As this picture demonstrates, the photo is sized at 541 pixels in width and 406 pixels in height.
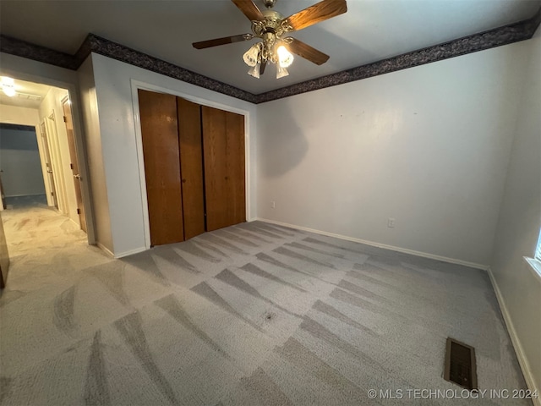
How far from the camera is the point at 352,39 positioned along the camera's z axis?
2.10m

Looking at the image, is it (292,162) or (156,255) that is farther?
(292,162)

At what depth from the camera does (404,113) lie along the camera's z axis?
8.20 feet

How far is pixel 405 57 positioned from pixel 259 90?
2166 mm

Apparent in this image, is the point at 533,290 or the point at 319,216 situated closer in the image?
the point at 533,290

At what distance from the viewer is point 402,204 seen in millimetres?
2629

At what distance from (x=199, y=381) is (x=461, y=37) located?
3.67 m

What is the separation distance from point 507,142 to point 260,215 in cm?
353

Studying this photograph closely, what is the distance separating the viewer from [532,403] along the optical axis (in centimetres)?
100

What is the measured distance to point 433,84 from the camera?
2291mm

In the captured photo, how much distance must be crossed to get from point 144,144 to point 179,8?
1484mm

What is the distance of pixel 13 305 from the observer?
5.26ft

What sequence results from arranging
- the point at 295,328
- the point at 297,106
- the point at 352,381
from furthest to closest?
the point at 297,106
the point at 295,328
the point at 352,381

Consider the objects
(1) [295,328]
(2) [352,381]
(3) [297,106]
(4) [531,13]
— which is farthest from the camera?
(3) [297,106]

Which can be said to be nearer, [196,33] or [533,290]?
[533,290]

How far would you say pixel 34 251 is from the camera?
101 inches

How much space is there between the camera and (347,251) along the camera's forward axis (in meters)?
2.70

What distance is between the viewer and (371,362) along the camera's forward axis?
46.8 inches

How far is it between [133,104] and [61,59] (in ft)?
3.30

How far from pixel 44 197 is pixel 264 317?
8.67m

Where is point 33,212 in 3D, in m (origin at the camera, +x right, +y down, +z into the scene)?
(-5.26, 0.22, 4.45)

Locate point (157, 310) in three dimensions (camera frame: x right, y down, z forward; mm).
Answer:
(-888, 848, 1578)

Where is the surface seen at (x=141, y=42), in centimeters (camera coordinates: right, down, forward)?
(-141, -175, 219)
